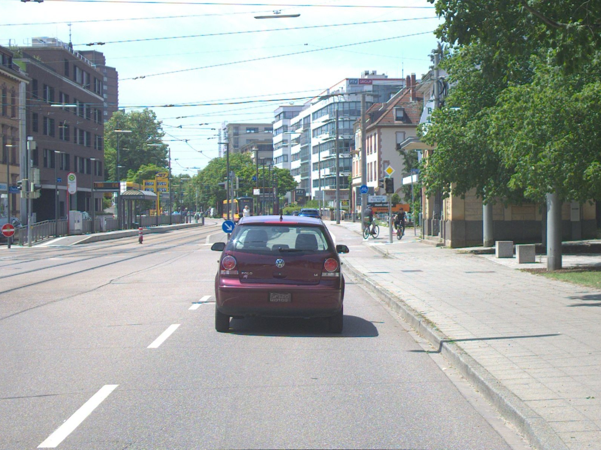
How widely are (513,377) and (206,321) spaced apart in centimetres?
732

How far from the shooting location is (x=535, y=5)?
18147mm

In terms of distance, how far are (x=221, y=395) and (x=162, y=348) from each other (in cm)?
377

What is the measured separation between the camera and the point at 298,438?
875 centimetres

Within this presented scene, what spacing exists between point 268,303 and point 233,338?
0.89 metres

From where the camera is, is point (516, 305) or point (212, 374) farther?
point (516, 305)

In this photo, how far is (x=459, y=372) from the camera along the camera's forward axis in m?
12.5

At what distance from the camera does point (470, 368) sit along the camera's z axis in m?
12.2

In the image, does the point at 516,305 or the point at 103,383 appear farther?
the point at 516,305

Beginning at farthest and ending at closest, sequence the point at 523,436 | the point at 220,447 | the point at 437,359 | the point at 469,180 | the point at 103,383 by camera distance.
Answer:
the point at 469,180 > the point at 437,359 > the point at 103,383 > the point at 523,436 > the point at 220,447

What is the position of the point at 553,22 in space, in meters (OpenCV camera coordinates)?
(3.67, -2.92, 18.65)

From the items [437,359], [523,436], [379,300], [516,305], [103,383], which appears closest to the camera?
[523,436]

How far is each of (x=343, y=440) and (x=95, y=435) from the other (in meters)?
1.68

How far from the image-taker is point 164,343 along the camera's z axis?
14.8 meters

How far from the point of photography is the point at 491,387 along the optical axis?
10649 millimetres

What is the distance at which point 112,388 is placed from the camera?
11110mm

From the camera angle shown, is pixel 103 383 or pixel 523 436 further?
pixel 103 383

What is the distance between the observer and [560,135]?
2908 centimetres

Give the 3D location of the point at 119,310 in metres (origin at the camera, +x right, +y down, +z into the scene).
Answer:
(-2.83, 1.33, 20.14)

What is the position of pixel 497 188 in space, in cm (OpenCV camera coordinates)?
(645, -120, 4212)

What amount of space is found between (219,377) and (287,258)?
12.1 ft

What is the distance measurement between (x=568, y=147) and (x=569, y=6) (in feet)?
31.6

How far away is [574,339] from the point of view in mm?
13858
